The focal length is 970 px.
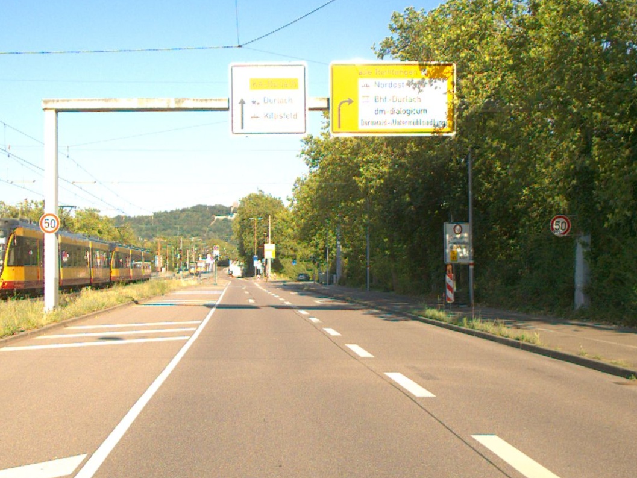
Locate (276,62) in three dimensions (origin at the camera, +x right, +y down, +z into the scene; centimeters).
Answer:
(-124, -488, 2842)

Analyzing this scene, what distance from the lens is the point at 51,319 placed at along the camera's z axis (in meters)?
24.0

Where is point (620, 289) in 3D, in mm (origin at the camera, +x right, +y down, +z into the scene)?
(7853, 1270, 25778)

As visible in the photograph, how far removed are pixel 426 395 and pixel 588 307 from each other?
17265mm

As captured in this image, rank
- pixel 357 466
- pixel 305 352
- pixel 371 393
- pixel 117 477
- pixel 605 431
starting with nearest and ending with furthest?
pixel 117 477, pixel 357 466, pixel 605 431, pixel 371 393, pixel 305 352

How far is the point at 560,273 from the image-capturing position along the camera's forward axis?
3172 cm

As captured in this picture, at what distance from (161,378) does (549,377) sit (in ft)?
18.9

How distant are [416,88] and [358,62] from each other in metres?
1.84

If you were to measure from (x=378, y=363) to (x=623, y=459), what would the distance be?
835cm

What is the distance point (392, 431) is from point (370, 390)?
317 cm

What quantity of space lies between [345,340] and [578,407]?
1085 cm

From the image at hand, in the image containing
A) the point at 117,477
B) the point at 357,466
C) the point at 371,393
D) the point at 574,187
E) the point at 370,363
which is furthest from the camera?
the point at 574,187

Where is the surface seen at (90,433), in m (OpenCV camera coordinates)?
(-2.09, 1.70, 8.81)

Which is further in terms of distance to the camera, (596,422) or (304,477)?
(596,422)

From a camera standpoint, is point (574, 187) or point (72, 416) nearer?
point (72, 416)

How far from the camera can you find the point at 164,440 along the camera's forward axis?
8.65 metres

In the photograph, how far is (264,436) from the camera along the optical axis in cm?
891

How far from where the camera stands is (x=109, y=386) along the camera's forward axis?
41.2 feet

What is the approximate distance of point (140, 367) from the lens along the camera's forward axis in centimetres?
1496

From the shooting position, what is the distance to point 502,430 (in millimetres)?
9480

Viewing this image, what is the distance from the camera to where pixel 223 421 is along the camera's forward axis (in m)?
9.71

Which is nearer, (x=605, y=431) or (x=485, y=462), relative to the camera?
(x=485, y=462)

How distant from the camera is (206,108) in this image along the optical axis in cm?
2869
